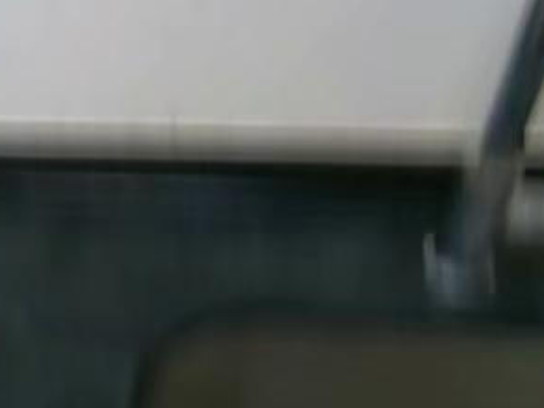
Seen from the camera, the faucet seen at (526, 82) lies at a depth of 38.6 centimetres.
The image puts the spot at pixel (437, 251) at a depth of 47.7 centimetres.
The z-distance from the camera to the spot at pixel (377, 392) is 40.8 centimetres.
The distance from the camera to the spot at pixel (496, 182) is 42.7 centimetres.
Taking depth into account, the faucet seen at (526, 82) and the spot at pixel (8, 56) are 37.0 centimetres apart.
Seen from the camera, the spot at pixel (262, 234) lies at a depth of 48.9 centimetres.
